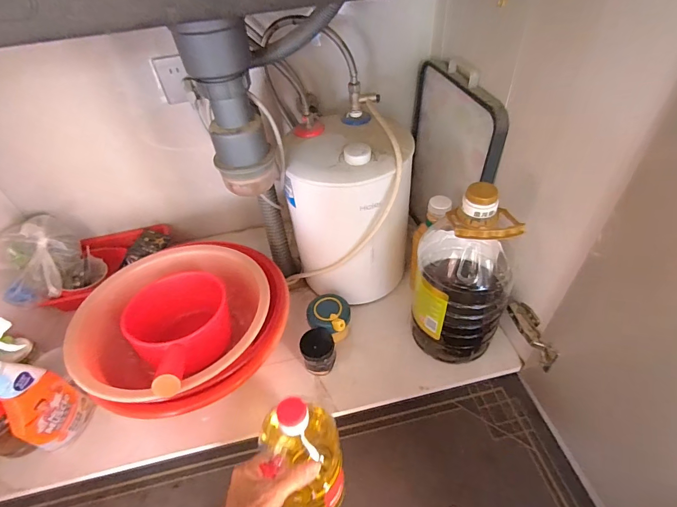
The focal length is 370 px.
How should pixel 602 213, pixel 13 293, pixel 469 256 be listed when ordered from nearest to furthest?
pixel 602 213, pixel 469 256, pixel 13 293

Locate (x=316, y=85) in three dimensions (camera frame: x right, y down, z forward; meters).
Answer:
(-0.048, -0.365, 0.816)

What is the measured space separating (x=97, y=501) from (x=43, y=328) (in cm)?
38.4

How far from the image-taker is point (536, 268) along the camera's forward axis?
1.951 feet

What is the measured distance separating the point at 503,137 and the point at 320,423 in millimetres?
522

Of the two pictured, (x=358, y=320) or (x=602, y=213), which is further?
(x=358, y=320)

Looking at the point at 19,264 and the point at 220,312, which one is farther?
the point at 19,264

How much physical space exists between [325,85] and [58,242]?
2.246 feet

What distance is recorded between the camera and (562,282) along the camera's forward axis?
0.537 metres

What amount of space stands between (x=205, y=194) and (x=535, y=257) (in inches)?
32.42

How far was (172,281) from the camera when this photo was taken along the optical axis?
2.377 ft

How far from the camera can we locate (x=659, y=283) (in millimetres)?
455

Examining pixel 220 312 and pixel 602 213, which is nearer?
pixel 602 213

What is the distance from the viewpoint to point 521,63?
53.9 centimetres

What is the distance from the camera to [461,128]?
0.689m

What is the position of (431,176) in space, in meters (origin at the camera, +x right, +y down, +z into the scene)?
(0.205, -0.169, 0.825)

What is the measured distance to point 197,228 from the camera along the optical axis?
43.12 inches

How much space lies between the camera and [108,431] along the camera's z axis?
2.285 ft

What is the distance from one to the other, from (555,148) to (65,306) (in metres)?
0.974

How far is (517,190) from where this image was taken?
603 millimetres

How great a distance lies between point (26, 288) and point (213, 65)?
2.204 ft

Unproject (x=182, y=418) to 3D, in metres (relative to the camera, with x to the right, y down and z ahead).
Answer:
(-0.315, 0.332, 0.756)

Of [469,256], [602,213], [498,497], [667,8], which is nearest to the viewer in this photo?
[667,8]
